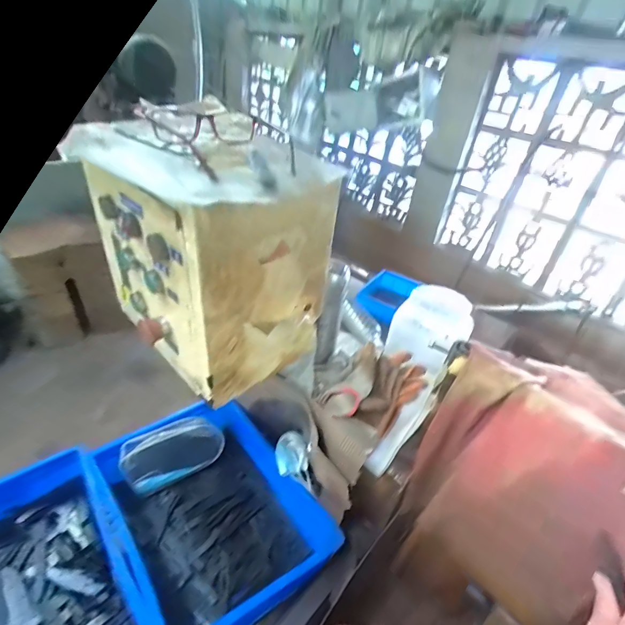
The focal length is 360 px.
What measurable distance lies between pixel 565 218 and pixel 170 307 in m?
2.432

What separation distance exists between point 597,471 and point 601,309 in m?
2.150

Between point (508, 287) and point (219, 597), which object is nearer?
point (219, 597)

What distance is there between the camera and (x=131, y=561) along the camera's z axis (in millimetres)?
643

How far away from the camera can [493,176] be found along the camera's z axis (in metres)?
2.330

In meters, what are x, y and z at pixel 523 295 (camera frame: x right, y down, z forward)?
(1.403, -0.116, 2.404)

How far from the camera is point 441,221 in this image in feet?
8.581

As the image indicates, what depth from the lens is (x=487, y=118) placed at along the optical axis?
87.91 inches

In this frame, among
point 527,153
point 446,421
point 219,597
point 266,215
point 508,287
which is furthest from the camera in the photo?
point 508,287

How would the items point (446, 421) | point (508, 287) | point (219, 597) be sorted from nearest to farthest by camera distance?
point (446, 421), point (219, 597), point (508, 287)

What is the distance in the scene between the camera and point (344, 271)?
63.4 cm

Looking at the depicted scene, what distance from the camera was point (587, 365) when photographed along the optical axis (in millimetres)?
2092

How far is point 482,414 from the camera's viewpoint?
0.513 meters

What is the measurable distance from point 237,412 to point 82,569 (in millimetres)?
377

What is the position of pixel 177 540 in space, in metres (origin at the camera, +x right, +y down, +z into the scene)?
(-0.255, 0.430, 0.683)

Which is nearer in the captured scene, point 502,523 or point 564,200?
point 502,523

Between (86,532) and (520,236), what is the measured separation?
8.527 feet

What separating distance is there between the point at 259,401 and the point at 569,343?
2049 mm

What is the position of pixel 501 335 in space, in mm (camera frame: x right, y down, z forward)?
(1211, 146, 2315)

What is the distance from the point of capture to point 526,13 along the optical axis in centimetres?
200.6

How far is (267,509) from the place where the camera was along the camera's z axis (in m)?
0.763

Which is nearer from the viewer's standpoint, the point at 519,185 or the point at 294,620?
the point at 294,620

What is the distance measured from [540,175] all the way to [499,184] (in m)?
0.241
